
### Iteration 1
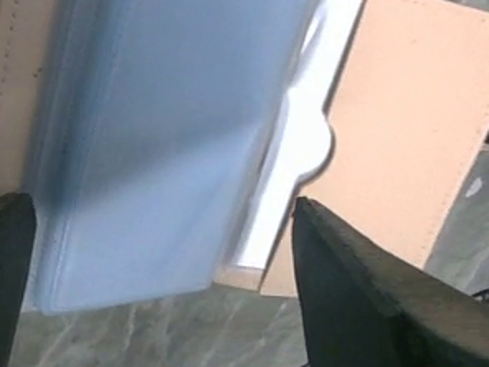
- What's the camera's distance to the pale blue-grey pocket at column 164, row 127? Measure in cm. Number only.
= 15.5
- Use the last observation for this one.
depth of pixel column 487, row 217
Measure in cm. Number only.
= 32.3

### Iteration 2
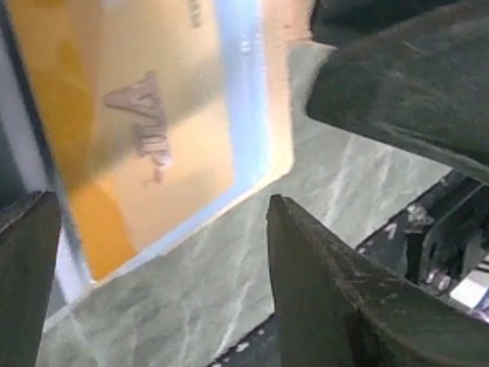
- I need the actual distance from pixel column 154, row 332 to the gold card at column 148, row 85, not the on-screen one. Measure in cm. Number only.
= 9.4
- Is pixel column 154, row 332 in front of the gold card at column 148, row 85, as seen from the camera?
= No.
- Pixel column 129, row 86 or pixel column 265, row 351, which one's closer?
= pixel column 129, row 86
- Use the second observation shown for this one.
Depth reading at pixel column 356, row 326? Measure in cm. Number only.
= 8.5

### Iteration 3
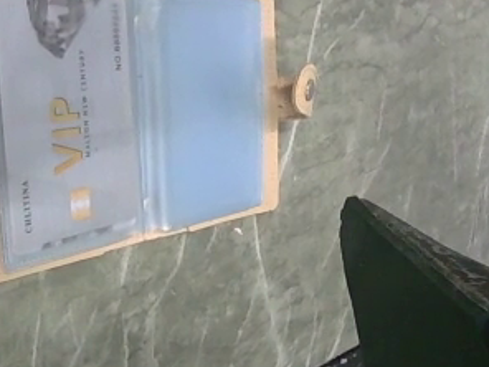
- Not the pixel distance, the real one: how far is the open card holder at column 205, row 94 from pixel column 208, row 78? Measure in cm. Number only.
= 0.7
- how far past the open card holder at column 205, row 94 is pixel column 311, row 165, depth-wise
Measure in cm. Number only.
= 7.8
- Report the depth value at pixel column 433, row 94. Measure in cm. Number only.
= 43.3
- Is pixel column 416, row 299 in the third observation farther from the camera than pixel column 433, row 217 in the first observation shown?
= No.
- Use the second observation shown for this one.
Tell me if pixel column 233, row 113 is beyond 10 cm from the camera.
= Yes.

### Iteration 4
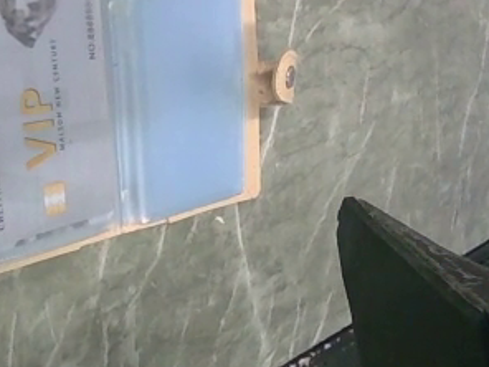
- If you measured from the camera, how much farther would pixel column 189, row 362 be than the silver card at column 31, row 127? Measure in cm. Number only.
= 8.0
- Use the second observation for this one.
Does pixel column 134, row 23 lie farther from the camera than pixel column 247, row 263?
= No.

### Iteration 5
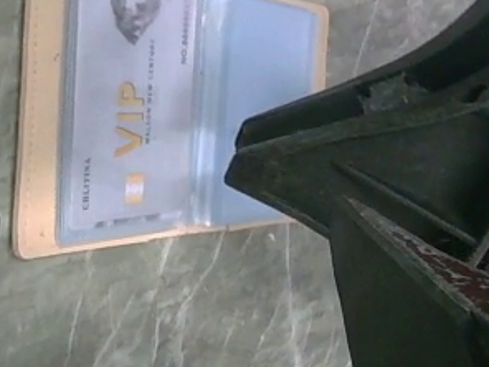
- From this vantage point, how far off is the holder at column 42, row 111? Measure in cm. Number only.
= 21.2
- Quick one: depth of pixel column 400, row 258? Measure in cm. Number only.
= 11.1
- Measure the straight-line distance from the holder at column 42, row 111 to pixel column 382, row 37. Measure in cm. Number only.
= 21.2
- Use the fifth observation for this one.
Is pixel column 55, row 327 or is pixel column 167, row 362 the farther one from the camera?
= pixel column 167, row 362
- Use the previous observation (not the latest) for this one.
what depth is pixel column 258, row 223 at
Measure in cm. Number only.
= 32.3
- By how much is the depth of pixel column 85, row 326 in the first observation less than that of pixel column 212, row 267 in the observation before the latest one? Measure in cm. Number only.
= 10.5
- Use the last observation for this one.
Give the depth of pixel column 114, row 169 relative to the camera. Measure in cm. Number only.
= 23.7
